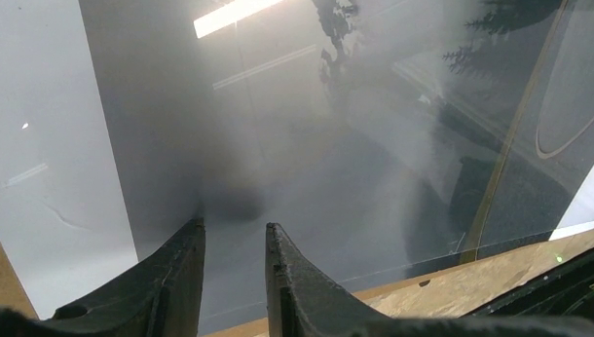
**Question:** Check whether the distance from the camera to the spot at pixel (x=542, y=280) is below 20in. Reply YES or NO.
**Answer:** YES.

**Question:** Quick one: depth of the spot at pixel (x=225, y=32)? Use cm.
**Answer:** 10.7cm.

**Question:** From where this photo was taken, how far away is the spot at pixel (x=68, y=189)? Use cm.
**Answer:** 11.7cm.

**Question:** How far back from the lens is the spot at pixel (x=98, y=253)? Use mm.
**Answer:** 137mm.

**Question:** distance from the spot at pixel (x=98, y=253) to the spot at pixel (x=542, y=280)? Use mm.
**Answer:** 311mm.

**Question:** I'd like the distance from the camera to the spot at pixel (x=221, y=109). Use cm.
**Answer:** 12.1cm.

